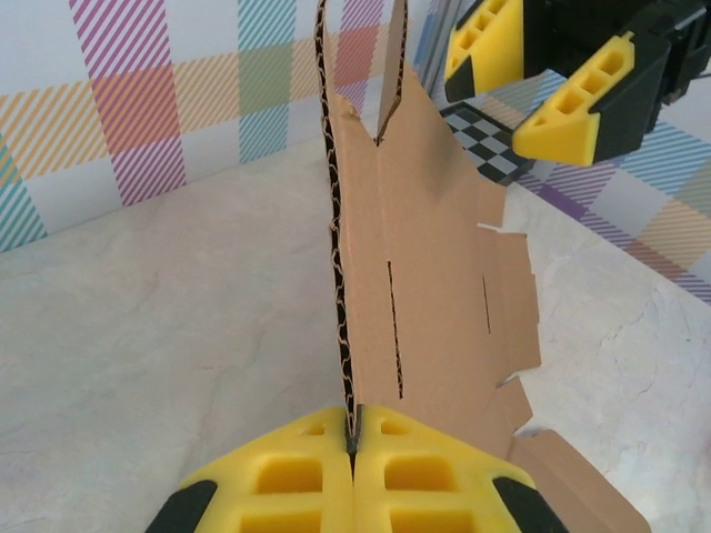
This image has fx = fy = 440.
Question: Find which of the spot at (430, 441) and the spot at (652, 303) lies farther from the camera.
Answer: Of the spot at (430, 441) and the spot at (652, 303), the one with the larger depth is the spot at (652, 303).

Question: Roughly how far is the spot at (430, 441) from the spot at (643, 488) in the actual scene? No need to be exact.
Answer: In the real scene, the spot at (430, 441) and the spot at (643, 488) are separated by 476 mm, point to point.

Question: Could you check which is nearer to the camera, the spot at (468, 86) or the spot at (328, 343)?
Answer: For the spot at (468, 86) versus the spot at (328, 343), closer to the camera is the spot at (468, 86).

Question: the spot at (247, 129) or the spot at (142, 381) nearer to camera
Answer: Of the two, the spot at (247, 129) and the spot at (142, 381), the one nearest the camera is the spot at (142, 381).

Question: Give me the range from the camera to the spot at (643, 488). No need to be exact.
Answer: The camera depth at the spot at (643, 488) is 418 mm.

